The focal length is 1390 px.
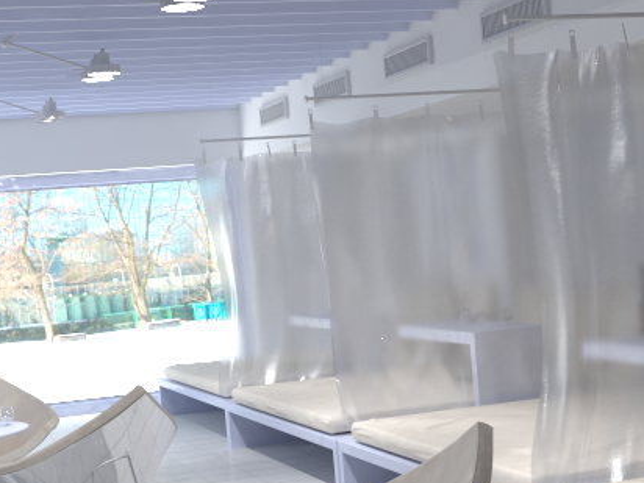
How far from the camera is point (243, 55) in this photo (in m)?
8.93

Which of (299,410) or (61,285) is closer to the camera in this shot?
(299,410)

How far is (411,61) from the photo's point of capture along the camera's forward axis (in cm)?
811

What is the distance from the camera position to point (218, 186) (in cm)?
887

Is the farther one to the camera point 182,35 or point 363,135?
point 182,35

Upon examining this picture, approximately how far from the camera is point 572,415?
15.3 ft

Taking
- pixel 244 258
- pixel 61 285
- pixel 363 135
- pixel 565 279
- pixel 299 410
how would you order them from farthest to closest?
pixel 61 285
pixel 244 258
pixel 299 410
pixel 363 135
pixel 565 279

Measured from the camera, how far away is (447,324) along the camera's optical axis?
6.99 metres

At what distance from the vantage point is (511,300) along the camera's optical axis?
23.2ft

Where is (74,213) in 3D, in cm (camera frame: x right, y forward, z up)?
(-234, 1316, 26)

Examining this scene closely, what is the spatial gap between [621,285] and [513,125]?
0.67m

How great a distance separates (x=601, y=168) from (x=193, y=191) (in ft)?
29.6

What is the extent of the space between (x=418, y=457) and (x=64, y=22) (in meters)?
2.99

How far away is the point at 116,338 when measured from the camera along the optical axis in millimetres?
13245

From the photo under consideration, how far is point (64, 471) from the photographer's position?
18.2 ft

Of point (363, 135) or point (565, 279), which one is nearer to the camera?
point (565, 279)

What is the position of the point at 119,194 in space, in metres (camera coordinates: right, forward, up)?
(-1.93, 13.30, 0.44)

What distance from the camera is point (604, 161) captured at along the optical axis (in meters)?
4.77

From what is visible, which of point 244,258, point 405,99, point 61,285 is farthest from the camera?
point 61,285

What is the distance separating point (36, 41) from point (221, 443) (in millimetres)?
3025

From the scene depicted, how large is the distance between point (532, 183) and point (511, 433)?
149cm

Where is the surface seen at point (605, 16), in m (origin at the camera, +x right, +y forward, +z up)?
(0.97, 4.78, 0.77)

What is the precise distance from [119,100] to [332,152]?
437 cm
